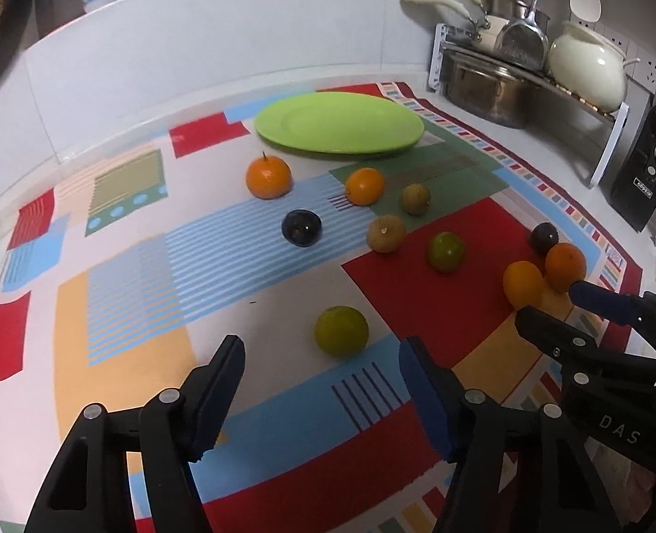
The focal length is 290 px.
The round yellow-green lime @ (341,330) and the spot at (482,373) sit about 9.2 centimetres from each other.
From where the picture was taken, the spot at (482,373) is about 14.6 centimetres away.
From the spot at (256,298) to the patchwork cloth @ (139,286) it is 9.6 centimetres.
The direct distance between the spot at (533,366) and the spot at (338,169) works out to 24.4 centimetres.
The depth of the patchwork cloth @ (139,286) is 18.2 centimetres.
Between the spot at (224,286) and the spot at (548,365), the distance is 23.0 centimetres.
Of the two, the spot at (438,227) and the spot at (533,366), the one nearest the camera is the spot at (533,366).
